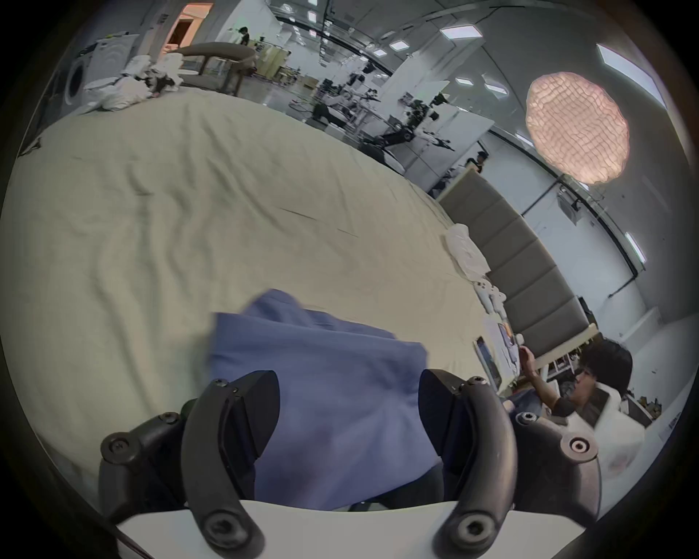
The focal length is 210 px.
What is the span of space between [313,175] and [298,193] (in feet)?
0.381

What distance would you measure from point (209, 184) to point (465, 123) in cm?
358.0

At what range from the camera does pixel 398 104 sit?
4131mm

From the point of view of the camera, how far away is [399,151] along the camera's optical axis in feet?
11.824

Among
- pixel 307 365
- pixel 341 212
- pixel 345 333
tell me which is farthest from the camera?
pixel 341 212

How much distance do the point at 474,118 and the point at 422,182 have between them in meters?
1.400

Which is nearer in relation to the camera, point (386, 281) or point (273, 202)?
point (273, 202)

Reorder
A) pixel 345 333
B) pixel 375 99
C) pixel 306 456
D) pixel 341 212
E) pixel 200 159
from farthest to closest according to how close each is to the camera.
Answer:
pixel 375 99, pixel 341 212, pixel 200 159, pixel 345 333, pixel 306 456

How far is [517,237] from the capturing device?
0.790 metres

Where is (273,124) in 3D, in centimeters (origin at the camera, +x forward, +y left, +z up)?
(53.9, 26.0, 52.9)

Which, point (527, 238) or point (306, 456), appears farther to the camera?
point (527, 238)

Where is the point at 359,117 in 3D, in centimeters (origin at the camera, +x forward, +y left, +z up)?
(330.4, -20.0, 327.5)

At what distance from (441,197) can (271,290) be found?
1377 millimetres

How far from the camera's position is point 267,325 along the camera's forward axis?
0.180m

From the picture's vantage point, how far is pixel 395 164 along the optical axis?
8.112ft

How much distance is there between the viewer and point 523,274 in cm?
74.7

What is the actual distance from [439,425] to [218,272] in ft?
0.750

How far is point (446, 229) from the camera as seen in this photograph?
0.921m

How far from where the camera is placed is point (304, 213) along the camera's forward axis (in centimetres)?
33.7

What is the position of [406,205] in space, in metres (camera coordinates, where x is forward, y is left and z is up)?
(0.736, -0.214, 0.283)

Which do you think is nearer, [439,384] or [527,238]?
[439,384]

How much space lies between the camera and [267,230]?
0.266 metres

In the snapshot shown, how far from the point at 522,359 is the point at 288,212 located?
989 millimetres
